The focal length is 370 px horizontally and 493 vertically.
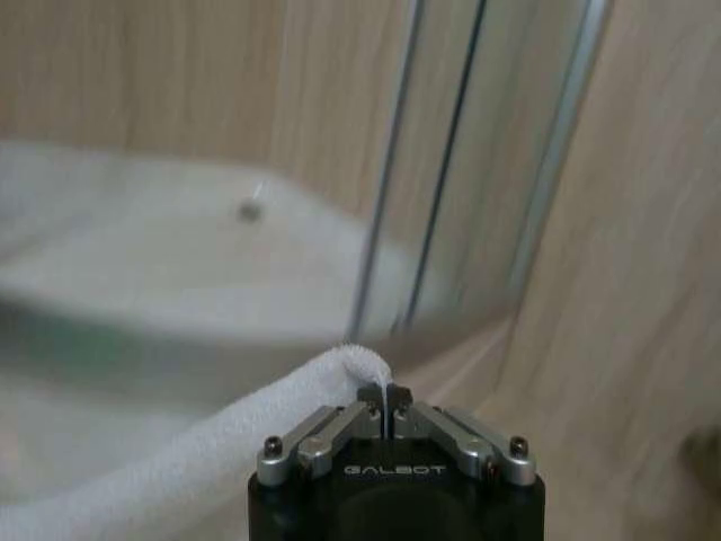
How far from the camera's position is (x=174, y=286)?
0.641 metres

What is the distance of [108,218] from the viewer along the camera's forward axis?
78.8 cm
